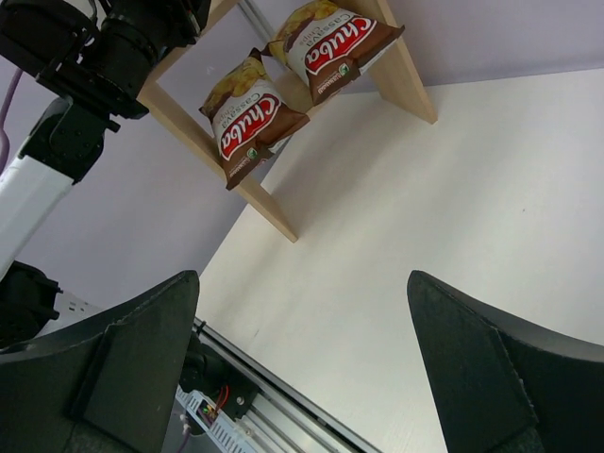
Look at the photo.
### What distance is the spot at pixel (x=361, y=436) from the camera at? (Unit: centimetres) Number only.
51.1

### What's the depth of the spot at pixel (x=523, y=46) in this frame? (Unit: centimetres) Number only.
67.2

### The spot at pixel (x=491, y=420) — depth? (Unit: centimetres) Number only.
8.3

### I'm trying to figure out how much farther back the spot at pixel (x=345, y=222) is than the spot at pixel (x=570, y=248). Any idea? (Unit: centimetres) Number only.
26.2

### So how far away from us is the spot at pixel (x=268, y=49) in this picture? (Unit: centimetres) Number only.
74.3

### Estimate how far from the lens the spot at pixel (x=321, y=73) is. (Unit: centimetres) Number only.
59.2

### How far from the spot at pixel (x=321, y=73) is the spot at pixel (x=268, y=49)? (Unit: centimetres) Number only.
21.4

